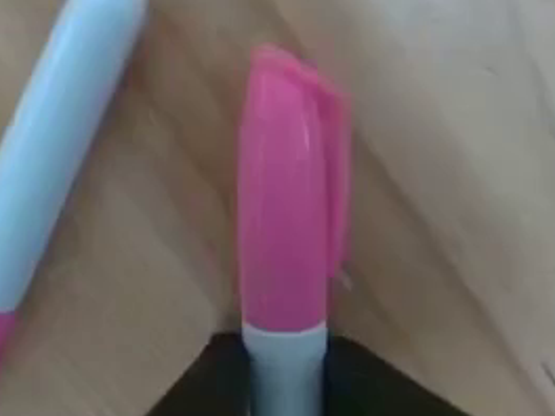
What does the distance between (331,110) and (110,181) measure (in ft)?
0.097

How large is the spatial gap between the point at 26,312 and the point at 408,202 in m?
0.054

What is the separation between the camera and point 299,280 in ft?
0.270

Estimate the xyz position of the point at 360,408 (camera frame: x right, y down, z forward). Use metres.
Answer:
(0.010, 0.024, 0.082)

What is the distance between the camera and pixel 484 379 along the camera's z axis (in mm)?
98

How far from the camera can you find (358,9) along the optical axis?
8.4cm

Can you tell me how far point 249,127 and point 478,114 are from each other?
2.9 centimetres

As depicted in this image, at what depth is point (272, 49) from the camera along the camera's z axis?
0.085 metres

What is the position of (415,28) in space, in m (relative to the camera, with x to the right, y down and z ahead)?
(0.016, -0.022, 0.085)

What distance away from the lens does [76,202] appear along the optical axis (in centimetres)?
8.8

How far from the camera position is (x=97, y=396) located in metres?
0.095

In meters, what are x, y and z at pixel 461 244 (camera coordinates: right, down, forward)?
(0.024, 0.005, 0.092)

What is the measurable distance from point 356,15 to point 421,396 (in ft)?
0.151

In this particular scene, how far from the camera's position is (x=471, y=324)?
9.5 cm

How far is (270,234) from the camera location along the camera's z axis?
8.0cm

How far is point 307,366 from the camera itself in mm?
88

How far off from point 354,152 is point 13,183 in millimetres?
43

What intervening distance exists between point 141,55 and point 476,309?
5.6cm
